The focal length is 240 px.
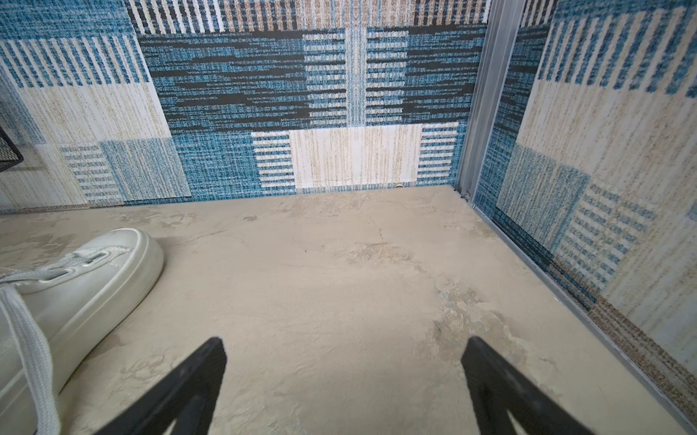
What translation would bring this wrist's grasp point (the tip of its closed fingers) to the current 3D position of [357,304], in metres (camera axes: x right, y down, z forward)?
(0.014, 0.040, 0.169)

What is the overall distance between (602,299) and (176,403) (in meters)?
0.392

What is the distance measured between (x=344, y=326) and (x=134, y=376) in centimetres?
18.5

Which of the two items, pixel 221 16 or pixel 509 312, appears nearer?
pixel 509 312

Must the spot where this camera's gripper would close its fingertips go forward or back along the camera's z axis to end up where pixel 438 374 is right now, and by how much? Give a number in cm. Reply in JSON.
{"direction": "forward", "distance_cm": 11.0}

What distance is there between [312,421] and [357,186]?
38.8 cm

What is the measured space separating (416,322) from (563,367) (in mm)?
120

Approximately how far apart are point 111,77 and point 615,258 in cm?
71.3

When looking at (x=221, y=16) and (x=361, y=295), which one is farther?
(x=221, y=16)

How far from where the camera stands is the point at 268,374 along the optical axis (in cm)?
20.7

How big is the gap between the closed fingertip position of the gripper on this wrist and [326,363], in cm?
14.0

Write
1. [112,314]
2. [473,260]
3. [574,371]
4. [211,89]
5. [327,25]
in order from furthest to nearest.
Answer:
[211,89] > [327,25] > [473,260] > [112,314] > [574,371]

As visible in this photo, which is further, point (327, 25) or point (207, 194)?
point (207, 194)

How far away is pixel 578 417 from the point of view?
17.8 cm

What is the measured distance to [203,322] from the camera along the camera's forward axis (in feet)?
0.822

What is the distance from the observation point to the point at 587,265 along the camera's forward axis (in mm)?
287

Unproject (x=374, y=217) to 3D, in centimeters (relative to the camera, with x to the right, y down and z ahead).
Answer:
(4.8, 0.4, 40.0)

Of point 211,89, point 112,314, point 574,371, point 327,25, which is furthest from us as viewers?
point 211,89

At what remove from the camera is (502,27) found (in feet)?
1.259

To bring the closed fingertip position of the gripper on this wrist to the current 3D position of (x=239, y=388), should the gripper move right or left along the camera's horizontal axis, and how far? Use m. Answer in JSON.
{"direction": "left", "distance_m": 0.085}

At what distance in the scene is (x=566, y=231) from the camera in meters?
0.311

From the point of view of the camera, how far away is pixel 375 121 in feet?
1.505

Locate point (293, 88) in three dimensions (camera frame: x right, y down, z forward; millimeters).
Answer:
(-87, -201, 418)

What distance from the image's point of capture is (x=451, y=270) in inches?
11.77

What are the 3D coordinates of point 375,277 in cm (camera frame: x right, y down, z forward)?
(3.6, 7.0, 29.3)

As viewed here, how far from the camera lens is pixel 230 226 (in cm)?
39.0

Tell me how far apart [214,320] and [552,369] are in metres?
0.311
